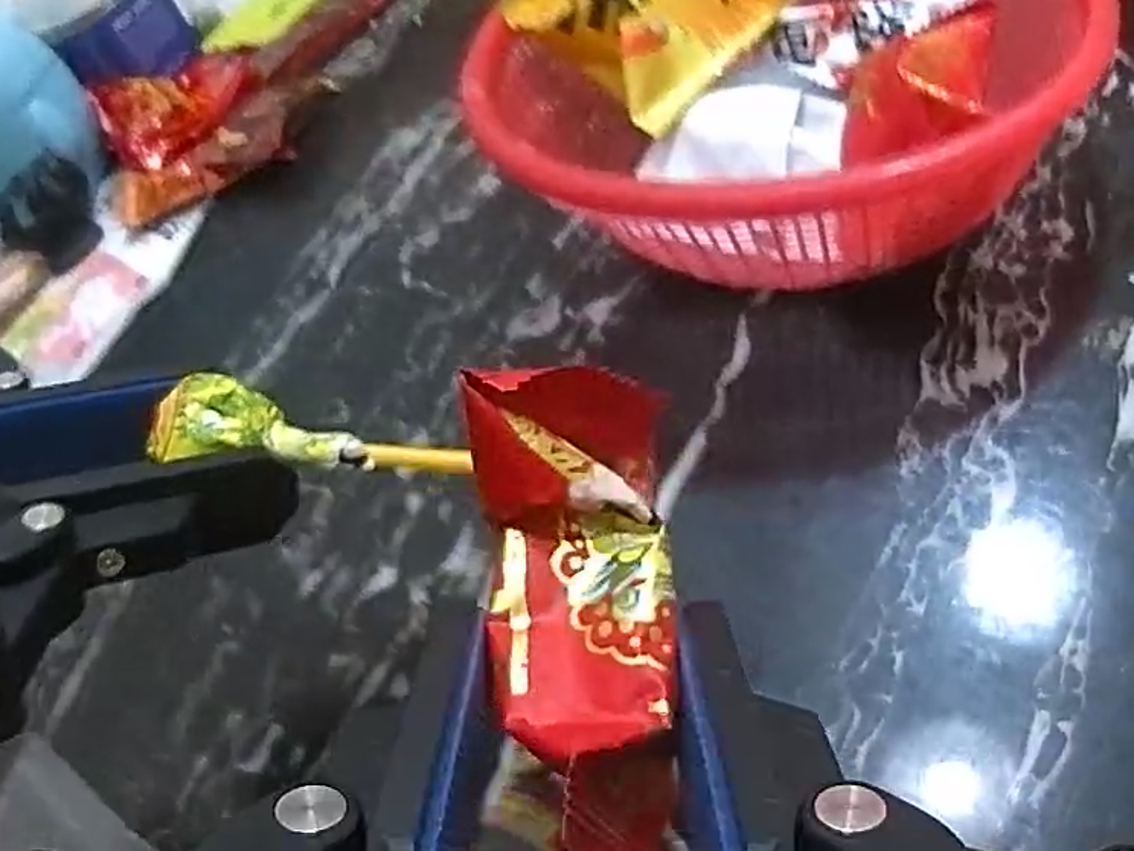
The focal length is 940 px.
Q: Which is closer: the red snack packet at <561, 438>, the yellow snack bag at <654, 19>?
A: the red snack packet
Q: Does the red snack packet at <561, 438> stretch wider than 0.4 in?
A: yes
